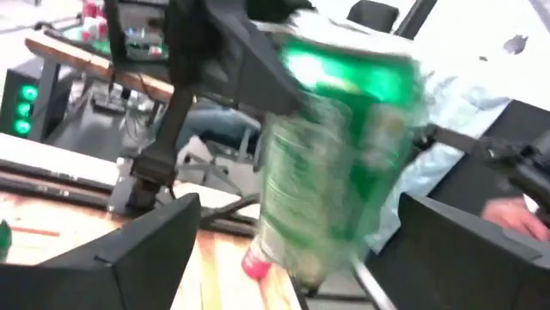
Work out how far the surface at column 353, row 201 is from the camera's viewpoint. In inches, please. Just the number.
4.9
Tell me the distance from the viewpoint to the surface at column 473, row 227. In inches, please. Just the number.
2.9
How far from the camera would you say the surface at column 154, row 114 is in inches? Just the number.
79.7
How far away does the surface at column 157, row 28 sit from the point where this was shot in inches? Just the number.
5.5
